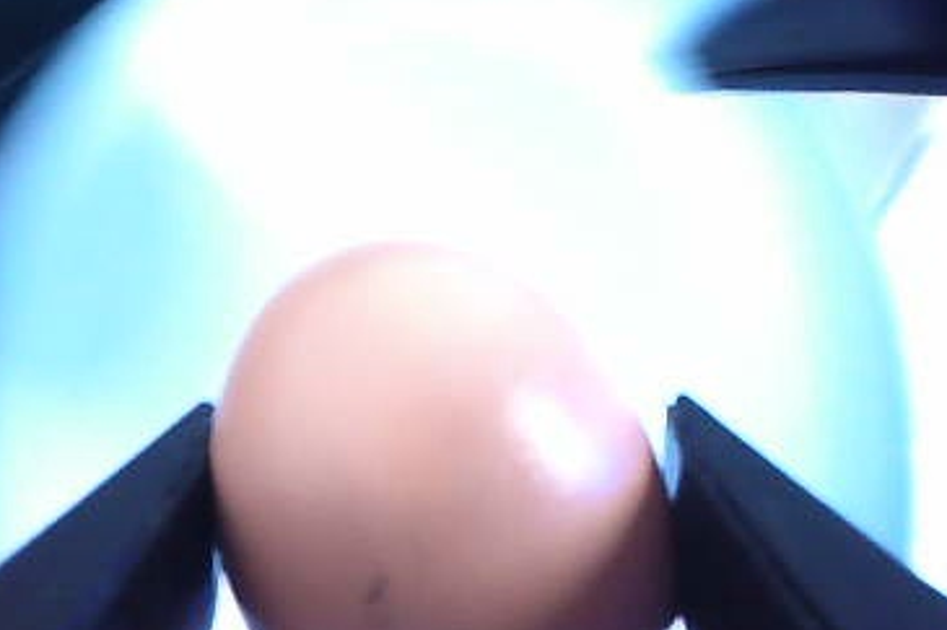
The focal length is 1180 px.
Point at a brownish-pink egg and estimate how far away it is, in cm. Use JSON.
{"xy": [444, 504], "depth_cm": 9.9}
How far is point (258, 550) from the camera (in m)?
0.104
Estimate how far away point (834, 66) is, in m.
0.239
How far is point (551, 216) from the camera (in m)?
0.264
